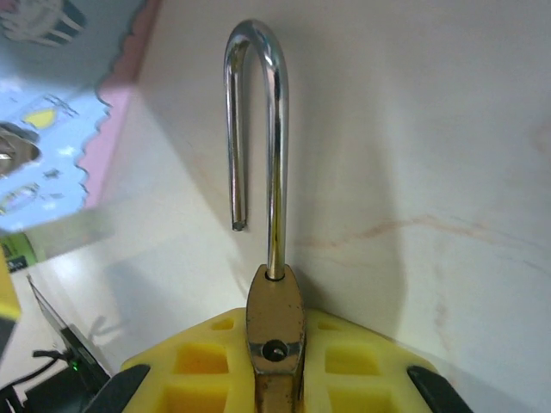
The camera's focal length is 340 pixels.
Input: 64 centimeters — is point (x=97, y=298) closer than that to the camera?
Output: Yes.
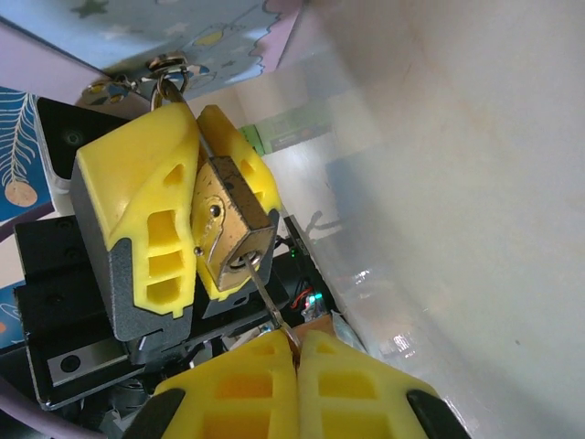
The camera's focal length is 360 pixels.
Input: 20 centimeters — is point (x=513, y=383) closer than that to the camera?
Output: Yes.
